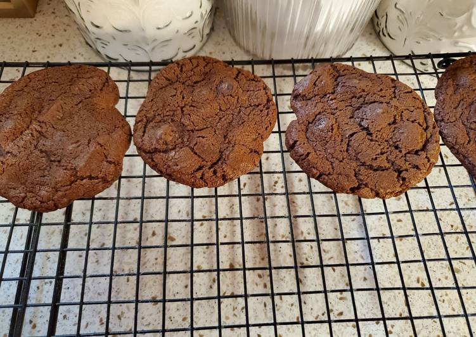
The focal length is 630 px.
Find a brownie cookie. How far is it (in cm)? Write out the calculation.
Location: (360, 132)
Endpoints: (291, 101), (433, 164)
Size in pixels = sqrt((433 - 291)**2 + (164 - 101)**2) = 155 px
Actual size ~ 9.0 cm
Distance from the camera = focal length * actual size / size in pixels = 630 * 9.0 / 155 = 36.6 cm
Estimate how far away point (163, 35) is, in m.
0.412
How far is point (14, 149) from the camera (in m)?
0.351
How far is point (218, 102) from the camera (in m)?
0.369
